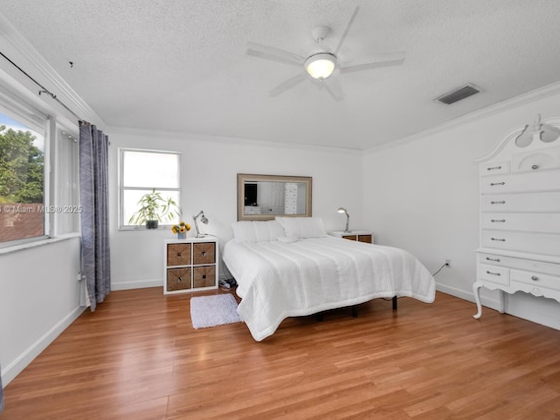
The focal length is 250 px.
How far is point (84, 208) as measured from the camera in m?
2.73

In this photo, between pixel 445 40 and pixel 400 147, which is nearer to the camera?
pixel 445 40

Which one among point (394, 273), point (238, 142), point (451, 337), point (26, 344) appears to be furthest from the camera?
point (238, 142)

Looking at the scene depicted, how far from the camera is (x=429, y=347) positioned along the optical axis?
2187mm

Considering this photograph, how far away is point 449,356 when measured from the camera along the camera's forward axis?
2.06 m

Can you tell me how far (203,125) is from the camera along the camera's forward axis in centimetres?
359

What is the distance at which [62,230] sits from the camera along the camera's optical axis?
2.63 metres

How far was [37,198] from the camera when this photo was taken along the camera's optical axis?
7.28 ft

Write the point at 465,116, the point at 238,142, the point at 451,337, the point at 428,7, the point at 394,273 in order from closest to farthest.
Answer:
the point at 428,7 → the point at 451,337 → the point at 394,273 → the point at 465,116 → the point at 238,142

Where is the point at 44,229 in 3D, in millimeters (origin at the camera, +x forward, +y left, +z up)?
(2329, 2230, -187)

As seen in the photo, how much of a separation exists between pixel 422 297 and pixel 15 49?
13.8ft

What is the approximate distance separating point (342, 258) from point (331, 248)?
0.51 metres

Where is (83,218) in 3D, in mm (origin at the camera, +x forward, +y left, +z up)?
(2756, 2199, -99)

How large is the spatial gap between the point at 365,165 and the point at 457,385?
4.11 metres

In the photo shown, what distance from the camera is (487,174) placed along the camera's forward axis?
2.77 m

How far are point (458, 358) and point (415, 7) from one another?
2.50 meters

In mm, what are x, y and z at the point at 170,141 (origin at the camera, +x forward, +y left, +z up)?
(3924, 1723, 1080)

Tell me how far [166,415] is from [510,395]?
83.2 inches

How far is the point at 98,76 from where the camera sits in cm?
223

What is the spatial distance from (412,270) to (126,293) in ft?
12.2

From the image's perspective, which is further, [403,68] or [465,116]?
[465,116]

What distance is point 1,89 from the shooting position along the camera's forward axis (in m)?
1.76

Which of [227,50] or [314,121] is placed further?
[314,121]
